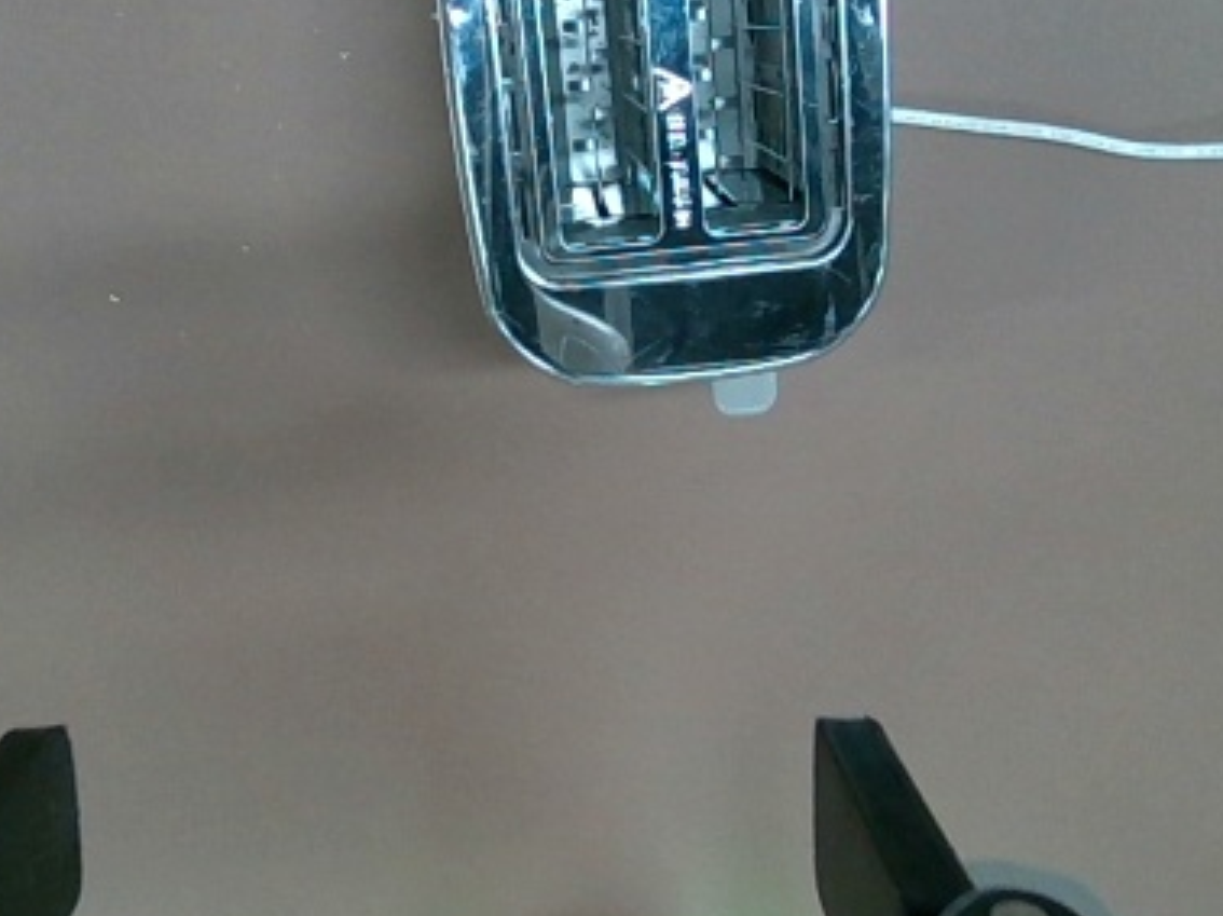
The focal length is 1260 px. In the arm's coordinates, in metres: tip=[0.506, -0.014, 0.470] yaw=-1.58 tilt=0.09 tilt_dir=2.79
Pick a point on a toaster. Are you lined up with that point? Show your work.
Toaster: at (658, 8)
Where the gripper would land: (515, 290)
Error right in the image ≈ 0.051 m
Error up in the image ≈ 0.099 m
Image right, in the arm's axes = (cos(yaw), sin(yaw)) = (cos(-1.58), sin(-1.58)) = (-0.009, -1.000)
Image up, in the arm's axes = (-sin(yaw), cos(yaw)) = (1.000, -0.009)
Move = error right × image right + error up × image up = 0.051 × (-0.009, -1.000) + 0.099 × (1.000, -0.009) = (0.099, -0.052) m
Target = tip + move = (0.506, -0.014) + (0.099, -0.052) = (0.605, -0.066) m
Length of the move = √(0.099² + (-0.052)²) = 0.112 m
Lined up (within 0.02 m)? 0.112 ≥ 0.02, so no
